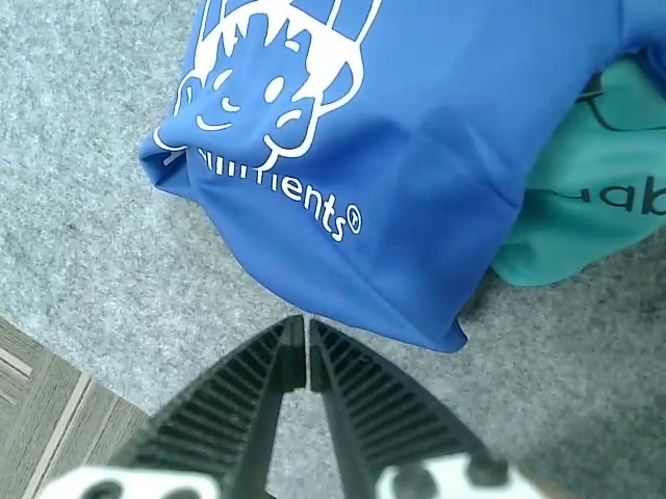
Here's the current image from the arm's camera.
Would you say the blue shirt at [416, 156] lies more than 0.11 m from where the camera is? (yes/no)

Yes

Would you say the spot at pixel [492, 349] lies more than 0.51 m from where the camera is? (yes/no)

No

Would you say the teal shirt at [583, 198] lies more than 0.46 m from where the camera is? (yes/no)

No

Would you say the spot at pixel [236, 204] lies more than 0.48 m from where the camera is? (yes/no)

No

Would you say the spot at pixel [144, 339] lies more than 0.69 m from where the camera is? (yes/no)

No

